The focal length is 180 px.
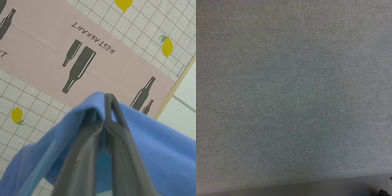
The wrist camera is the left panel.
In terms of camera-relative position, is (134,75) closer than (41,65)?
No

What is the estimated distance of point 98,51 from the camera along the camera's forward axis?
2.031 ft

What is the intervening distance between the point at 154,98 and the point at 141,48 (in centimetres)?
20.7

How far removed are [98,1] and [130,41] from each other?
17.4 centimetres

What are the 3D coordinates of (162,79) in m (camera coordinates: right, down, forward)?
(0.256, -0.075, 0.701)

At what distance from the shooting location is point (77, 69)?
61.9 centimetres

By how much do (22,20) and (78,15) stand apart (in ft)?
0.573

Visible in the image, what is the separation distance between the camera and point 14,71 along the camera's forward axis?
585mm

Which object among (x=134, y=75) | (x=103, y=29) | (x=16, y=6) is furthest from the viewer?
(x=134, y=75)

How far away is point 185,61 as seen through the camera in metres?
0.706

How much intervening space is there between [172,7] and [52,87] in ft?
1.737

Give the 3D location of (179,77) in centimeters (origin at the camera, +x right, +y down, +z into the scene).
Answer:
(33.2, -8.5, 71.6)

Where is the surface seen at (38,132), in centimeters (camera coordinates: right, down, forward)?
(-21.2, 12.1, 64.7)

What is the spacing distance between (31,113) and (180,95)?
24.27 inches

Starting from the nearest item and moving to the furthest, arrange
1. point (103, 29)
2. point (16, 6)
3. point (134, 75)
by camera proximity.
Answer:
point (16, 6)
point (103, 29)
point (134, 75)

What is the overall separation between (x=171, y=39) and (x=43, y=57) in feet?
1.568

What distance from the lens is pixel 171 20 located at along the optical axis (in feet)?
2.142

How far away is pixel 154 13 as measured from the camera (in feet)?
2.064

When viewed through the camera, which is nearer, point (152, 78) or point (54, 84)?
point (54, 84)

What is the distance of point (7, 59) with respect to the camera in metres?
0.572

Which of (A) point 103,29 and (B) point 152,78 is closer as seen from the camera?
(A) point 103,29

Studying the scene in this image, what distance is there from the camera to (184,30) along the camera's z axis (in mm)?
675

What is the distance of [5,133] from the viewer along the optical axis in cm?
62.8
